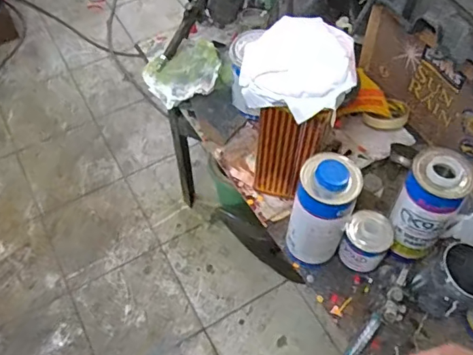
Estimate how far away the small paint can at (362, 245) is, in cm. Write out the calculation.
Edge pixels: (381, 213), (348, 268)
Physical span ≈ 10.0 cm
Apparent span = √((381 - 348)² + (268 - 213)²) = 64 px
Focal length ≈ 490 px
Depth = focal length × physical span / apparent span = 490 × 10.0 / 64 = 76.6 cm
